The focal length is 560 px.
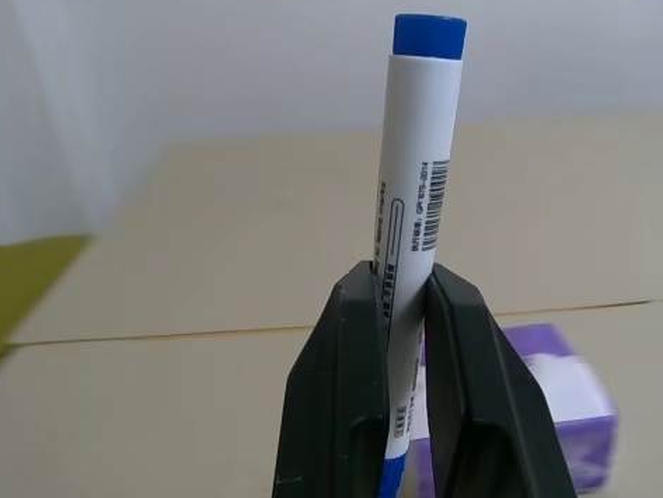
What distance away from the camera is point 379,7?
90.3cm

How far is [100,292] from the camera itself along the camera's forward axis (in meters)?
0.56

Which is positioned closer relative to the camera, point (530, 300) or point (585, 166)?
point (530, 300)

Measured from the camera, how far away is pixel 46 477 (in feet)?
1.20

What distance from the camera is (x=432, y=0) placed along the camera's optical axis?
89.4 cm

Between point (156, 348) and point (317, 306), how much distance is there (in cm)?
14.4

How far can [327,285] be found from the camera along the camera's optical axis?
1.744 ft

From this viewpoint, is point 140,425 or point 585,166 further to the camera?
point 585,166

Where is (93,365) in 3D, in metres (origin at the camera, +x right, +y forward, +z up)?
(-0.200, 0.464, -0.098)

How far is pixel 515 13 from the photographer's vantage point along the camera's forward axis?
89.4 centimetres

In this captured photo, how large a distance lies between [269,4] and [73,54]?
361 mm

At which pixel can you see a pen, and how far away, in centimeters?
(415, 181), 11.4 centimeters

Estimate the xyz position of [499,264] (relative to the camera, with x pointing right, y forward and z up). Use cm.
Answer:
(16.5, 53.5, -1.6)

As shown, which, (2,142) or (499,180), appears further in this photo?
(2,142)

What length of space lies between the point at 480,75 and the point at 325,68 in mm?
265

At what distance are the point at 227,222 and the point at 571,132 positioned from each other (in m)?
0.53

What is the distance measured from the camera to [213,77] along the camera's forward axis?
0.97 meters

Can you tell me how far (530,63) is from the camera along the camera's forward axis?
92.5 centimetres
